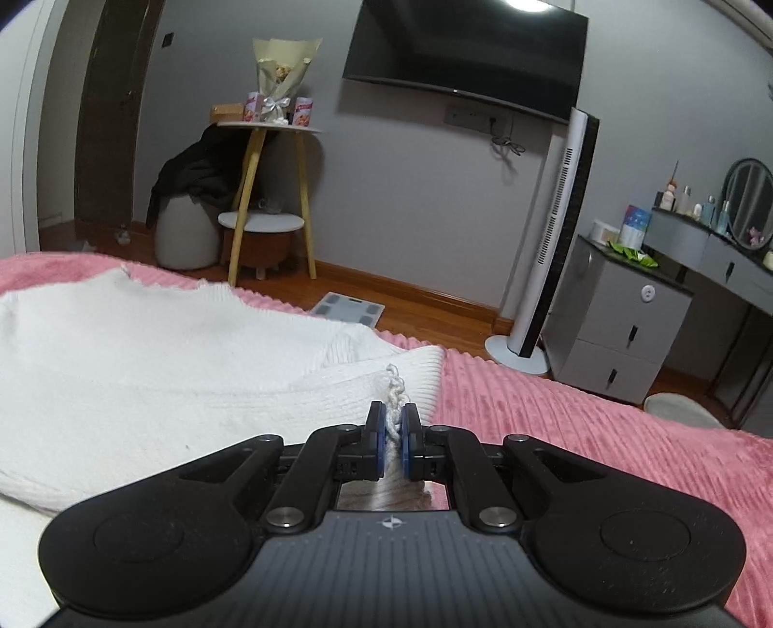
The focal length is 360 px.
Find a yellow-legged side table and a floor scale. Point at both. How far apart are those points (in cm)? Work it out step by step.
Yellow-legged side table: pixel (258, 222), depth: about 140.4 cm
Floor scale: pixel (348, 309), depth: about 149.8 cm
Difference in the image plane: about 53.3 cm
Depth difference = 149.8 - 140.4 = 9.4 cm
Distance = sqrt(difference in the image plane^2 + depth difference^2) = sqrt(53.3^2 + 9.4^2) = 54.1 cm
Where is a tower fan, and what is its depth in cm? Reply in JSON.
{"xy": [551, 241], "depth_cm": 116.3}
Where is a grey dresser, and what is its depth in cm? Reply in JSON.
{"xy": [628, 329], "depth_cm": 101.5}
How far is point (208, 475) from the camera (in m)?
0.07
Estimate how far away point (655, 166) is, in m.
1.08
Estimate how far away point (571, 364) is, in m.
1.14
